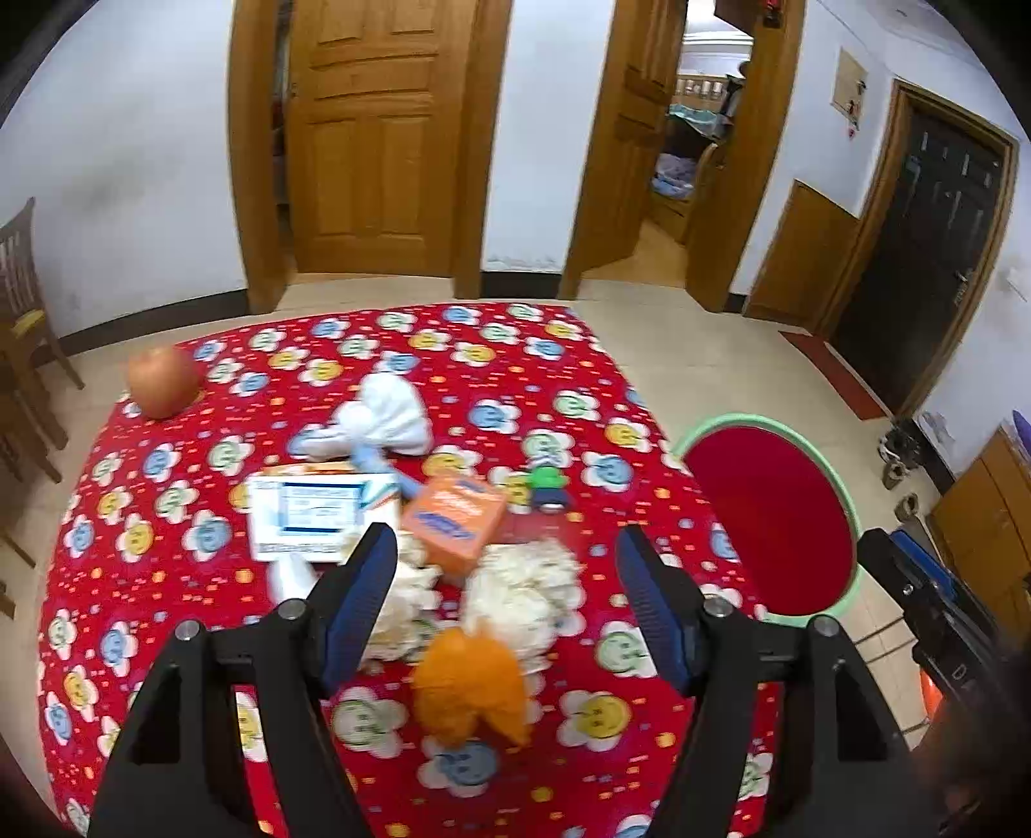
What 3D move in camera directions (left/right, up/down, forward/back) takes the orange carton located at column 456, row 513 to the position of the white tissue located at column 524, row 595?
right by 34mm, then down by 33mm, then back by 29mm
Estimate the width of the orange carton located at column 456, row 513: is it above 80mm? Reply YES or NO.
NO
